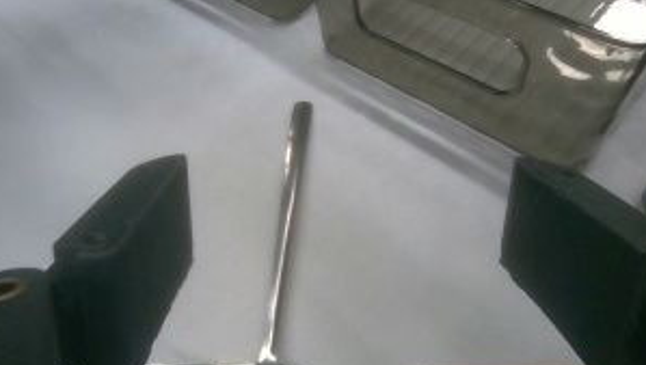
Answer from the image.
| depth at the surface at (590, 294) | 78 millimetres |
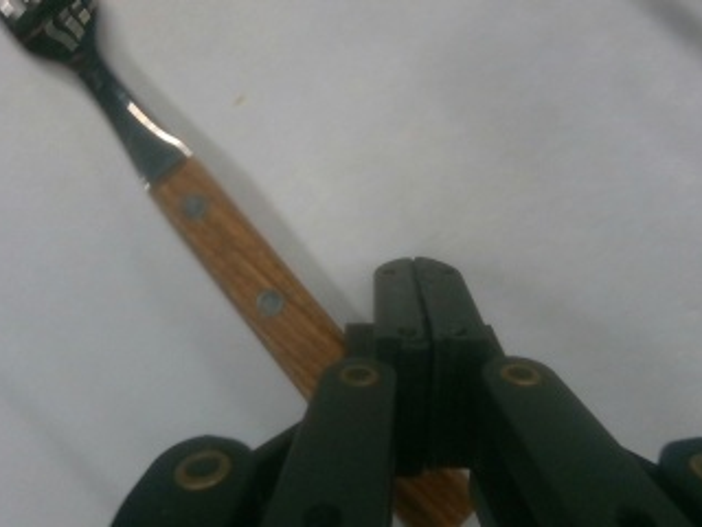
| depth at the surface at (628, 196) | 113 millimetres |
